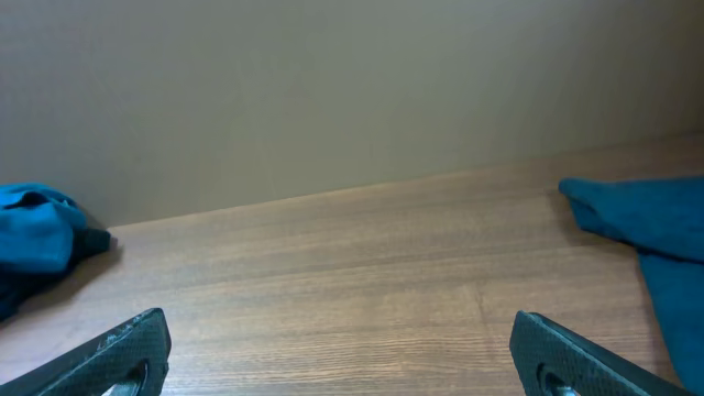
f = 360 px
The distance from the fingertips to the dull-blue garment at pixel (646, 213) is 37.6 cm.
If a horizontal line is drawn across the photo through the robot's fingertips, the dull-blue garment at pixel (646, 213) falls above it.
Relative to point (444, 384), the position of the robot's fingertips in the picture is higher.
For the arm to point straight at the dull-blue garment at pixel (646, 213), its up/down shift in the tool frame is 8.4 cm down.
